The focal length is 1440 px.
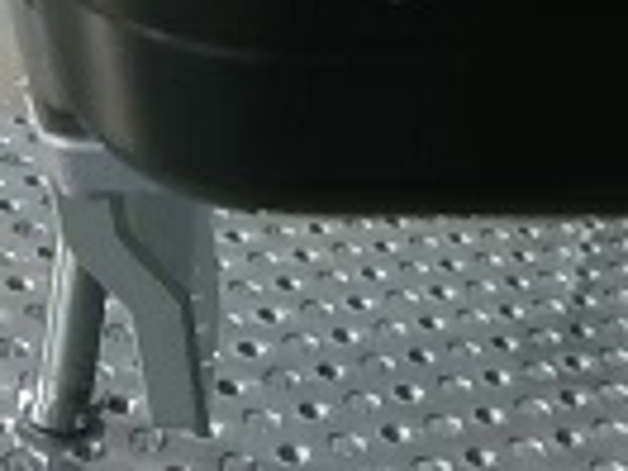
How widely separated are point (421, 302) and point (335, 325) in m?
0.032

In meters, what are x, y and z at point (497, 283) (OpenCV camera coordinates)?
(0.053, 0.014, 0.415)

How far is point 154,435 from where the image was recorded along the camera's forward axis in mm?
310

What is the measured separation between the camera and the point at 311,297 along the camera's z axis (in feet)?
1.258

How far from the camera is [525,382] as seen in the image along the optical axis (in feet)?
1.196

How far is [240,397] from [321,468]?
0.101 feet

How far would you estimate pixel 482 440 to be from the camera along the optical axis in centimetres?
33.5

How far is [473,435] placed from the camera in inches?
13.28

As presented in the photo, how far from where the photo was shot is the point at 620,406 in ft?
1.188

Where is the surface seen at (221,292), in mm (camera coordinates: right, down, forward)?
(-25, 15, 382)

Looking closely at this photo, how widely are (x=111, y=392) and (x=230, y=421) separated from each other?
2.7cm

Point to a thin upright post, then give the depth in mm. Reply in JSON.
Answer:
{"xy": [68, 335], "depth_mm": 299}

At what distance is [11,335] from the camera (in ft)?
1.106

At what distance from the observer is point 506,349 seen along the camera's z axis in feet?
1.243
